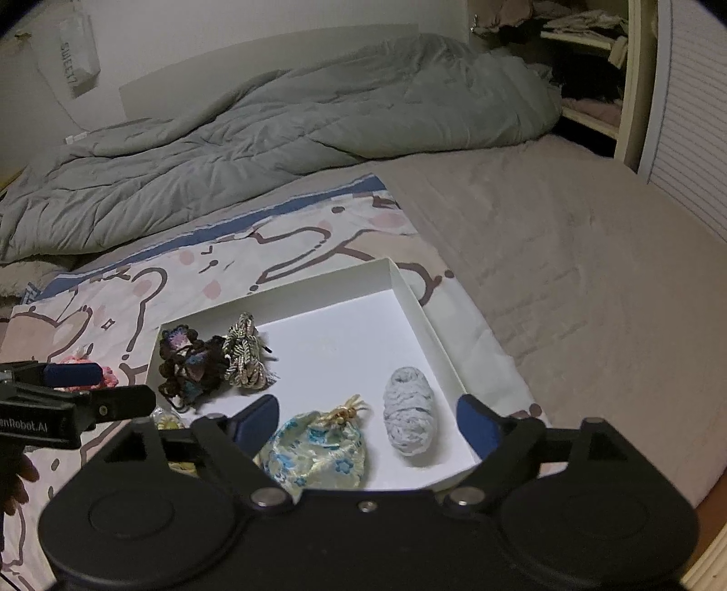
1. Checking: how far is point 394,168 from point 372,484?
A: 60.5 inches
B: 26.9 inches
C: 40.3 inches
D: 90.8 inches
B
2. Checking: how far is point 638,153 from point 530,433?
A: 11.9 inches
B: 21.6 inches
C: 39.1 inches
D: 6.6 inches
C
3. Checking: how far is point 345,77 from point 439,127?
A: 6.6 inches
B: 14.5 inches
B
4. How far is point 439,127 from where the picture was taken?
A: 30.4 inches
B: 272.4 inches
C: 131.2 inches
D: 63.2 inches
A
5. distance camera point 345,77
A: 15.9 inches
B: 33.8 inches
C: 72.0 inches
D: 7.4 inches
B
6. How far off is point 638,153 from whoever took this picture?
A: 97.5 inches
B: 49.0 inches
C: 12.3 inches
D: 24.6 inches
D
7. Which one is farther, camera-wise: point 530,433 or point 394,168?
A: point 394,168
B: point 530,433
A
